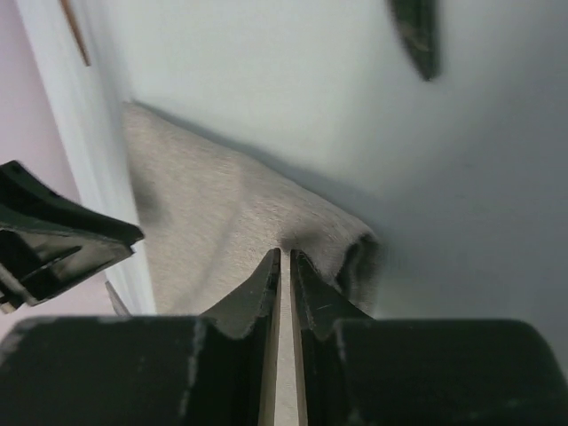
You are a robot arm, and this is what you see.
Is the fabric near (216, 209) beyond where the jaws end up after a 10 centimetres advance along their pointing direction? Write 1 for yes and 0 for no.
0

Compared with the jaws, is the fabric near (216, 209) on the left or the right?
left

